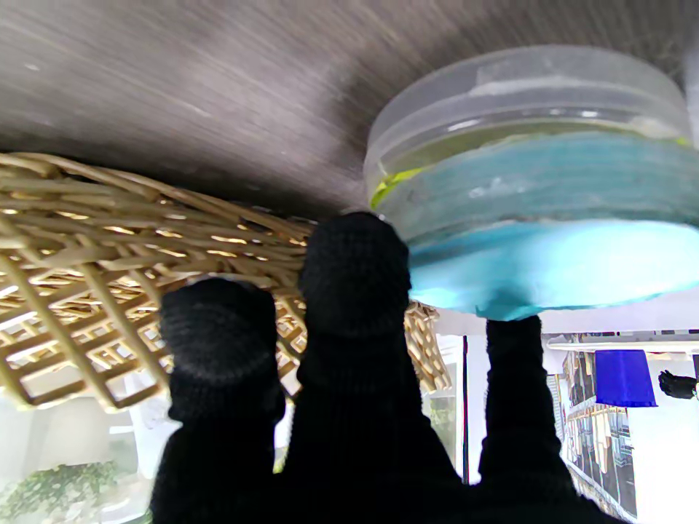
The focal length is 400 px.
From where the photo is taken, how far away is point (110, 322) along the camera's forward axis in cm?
12.0

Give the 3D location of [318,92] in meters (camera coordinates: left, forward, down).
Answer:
(0.007, 0.100, -0.042)

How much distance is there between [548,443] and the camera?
0.119m

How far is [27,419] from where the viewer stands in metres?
0.448

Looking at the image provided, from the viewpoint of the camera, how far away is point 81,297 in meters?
0.119

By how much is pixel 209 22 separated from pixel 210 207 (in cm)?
8.6

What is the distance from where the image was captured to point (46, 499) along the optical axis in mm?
443

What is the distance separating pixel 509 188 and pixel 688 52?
5.4cm

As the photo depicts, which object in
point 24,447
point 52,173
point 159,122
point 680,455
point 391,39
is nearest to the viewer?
point 391,39

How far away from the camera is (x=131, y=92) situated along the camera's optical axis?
104 mm

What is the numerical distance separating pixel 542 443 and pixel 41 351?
0.475ft

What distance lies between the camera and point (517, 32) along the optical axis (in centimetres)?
7.8

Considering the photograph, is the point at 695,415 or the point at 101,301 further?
the point at 695,415

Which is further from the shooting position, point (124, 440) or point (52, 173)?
point (124, 440)

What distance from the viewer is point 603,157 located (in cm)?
6.7

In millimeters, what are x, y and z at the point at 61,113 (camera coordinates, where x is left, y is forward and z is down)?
(78, 114, -41)

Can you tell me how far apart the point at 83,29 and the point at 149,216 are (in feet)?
0.217

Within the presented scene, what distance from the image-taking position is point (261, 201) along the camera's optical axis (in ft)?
0.554

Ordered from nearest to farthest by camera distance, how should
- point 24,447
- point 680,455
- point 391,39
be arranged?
point 391,39 < point 24,447 < point 680,455

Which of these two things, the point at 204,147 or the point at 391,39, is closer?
the point at 391,39

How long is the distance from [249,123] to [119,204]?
5.6 cm

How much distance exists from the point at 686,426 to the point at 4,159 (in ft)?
11.141

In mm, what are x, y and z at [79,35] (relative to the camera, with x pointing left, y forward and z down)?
(56, 86, -47)
